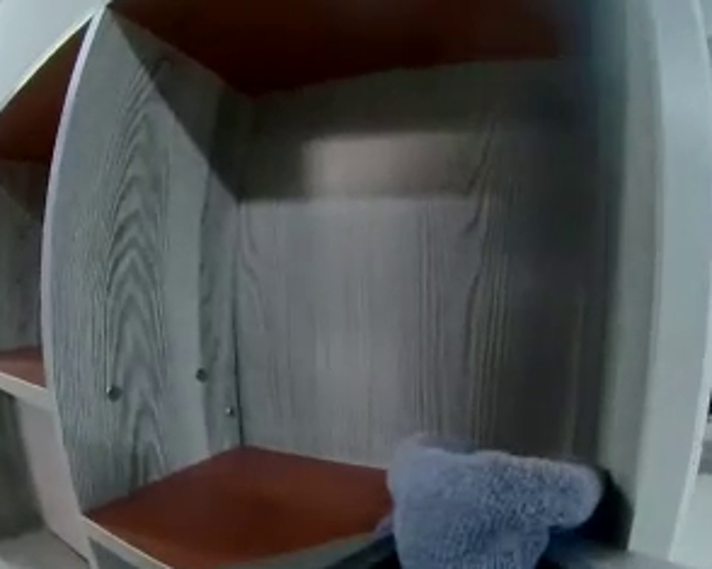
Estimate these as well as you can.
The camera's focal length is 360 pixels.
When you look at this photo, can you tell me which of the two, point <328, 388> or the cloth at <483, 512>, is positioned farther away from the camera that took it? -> point <328, 388>
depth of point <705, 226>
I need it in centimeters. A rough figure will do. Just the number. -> 5
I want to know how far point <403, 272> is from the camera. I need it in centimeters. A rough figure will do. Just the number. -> 23
